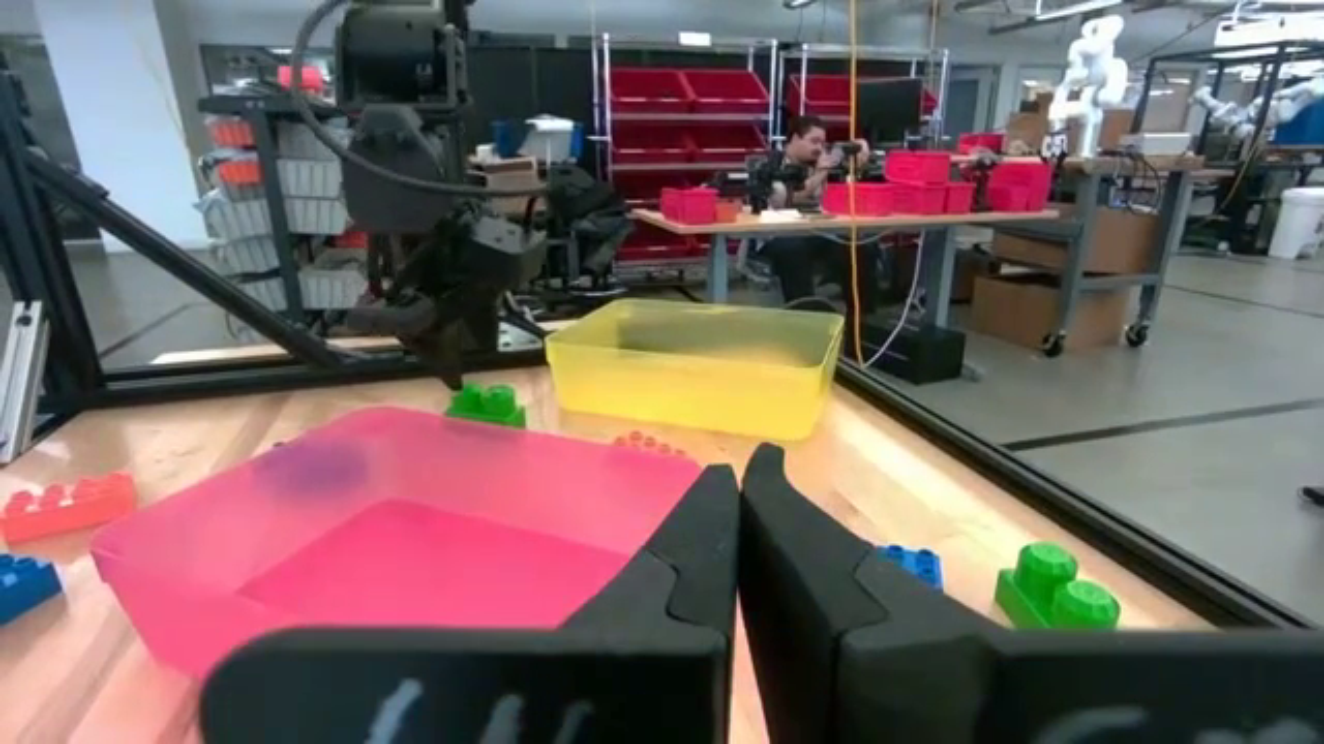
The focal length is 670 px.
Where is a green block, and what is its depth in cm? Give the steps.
Position in the image: (480, 404)
Endpoints: (452, 398), (523, 408)
Span in the image = √((523 - 452)² + (408 - 398)²) = 72 px
Real span ≈ 6.0 cm
Depth = focal length × real span / span in the image = 670 × 6.0 / 72 = 55.8 cm
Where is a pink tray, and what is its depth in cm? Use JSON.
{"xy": [416, 517], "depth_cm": 45.0}
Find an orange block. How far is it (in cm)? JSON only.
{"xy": [56, 513], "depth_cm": 43.2}
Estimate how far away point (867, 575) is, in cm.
6.7
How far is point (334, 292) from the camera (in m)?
3.111
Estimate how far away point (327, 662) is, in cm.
3.5
